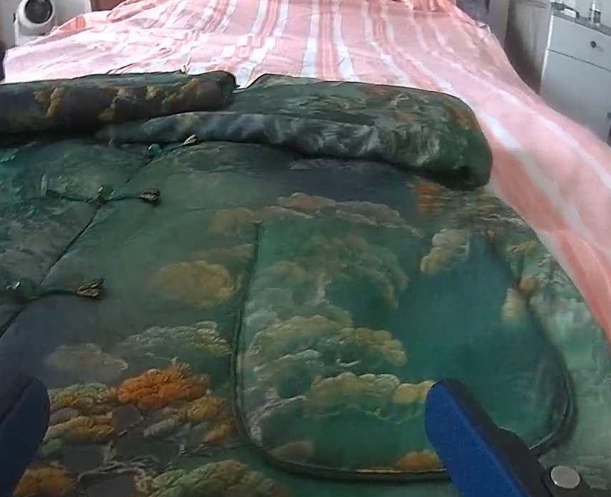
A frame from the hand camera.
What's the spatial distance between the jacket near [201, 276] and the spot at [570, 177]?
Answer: 448 mm
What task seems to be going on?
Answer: The gripper seems to be folding a garment laid out on a bed.
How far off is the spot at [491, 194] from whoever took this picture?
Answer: 299 mm
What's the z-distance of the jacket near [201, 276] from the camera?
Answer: 198 mm
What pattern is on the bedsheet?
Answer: It has pink and pale stripes.
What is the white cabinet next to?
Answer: The bed.
